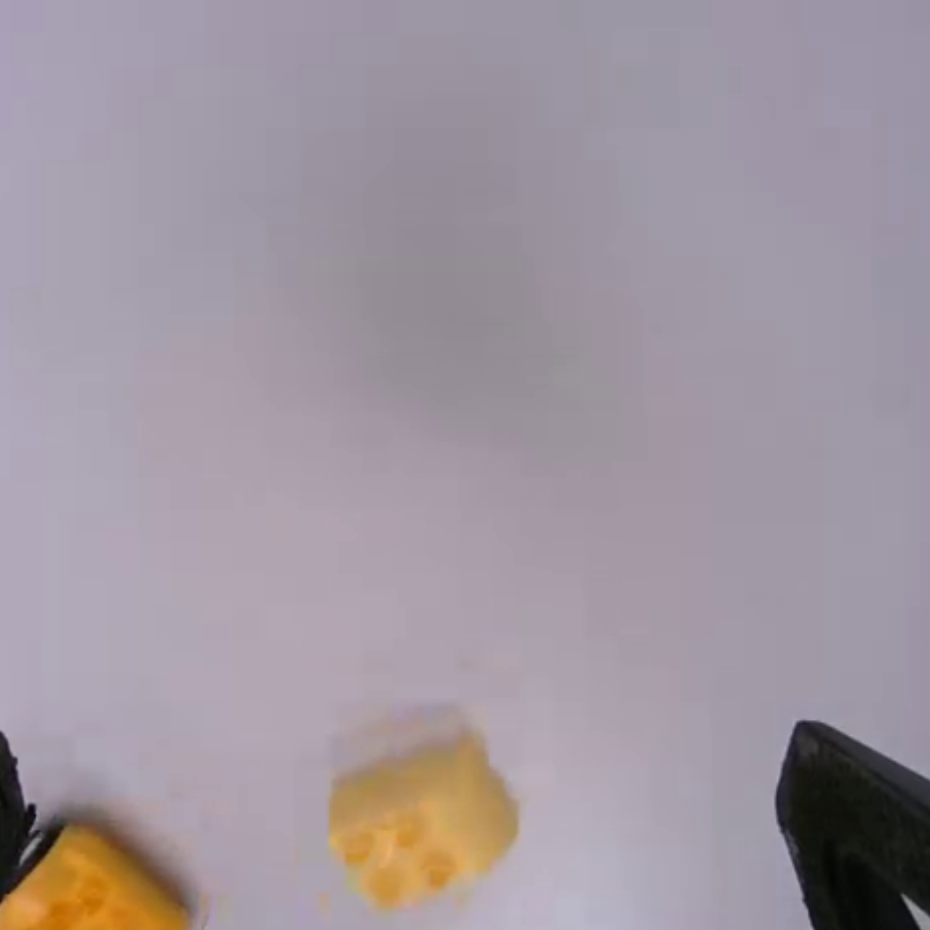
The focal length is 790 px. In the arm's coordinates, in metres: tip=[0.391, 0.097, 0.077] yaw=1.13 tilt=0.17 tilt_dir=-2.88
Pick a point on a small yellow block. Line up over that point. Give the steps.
Small yellow block: at (426, 819)
Going straight down, the gripper lands at: (448, 483)
Gap right in the image ≈ -0.004 m
Gap up in the image ≈ -0.089 m
Image right, in the arm's axes = (cos(yaw), sin(yaw)) = (cos(1.13), sin(1.13)) = (0.427, 0.904)
Image up, in the arm's axes = (-sin(yaw), cos(yaw)) = (-0.904, 0.427)
Move = gap right × image right + gap up × image up = -0.004 × (0.427, 0.904) + (-0.089) × (-0.904, 0.427) = (0.079, -0.042) m
Target = tip + move = (0.391, 0.097) + (0.079, -0.042) = (0.470, 0.055) m
Length of the move = √(0.079² + (-0.042)²) = 0.089 m
Lined up before the move (within 0.02 m)? 0.089 ≥ 0.02, so no
